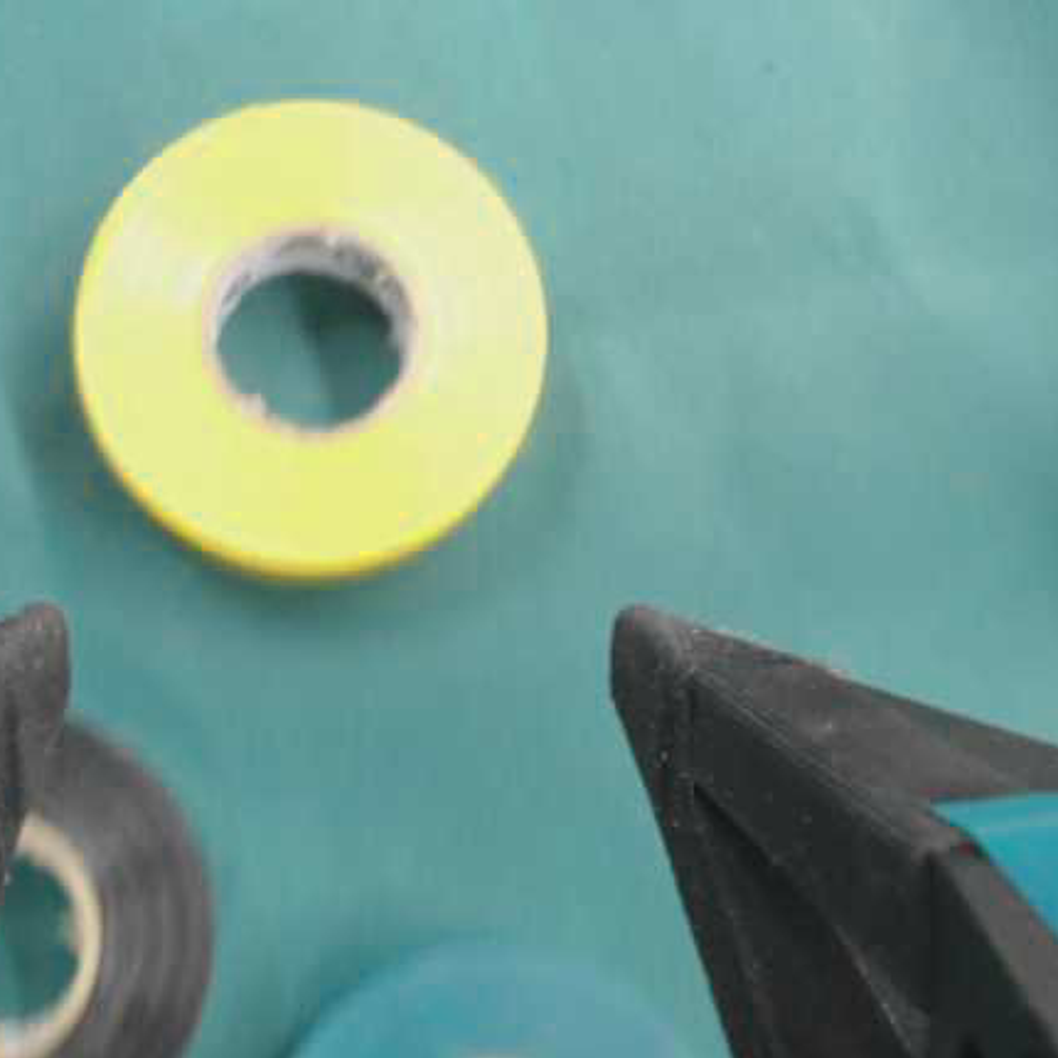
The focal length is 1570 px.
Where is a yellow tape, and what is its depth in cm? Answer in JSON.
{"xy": [345, 190], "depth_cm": 24.9}
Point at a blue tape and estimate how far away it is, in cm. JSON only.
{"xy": [458, 1002], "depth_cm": 23.4}
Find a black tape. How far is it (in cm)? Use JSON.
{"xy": [104, 800], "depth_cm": 23.5}
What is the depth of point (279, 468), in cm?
24.3
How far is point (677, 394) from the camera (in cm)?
26.8
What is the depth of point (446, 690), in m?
0.259
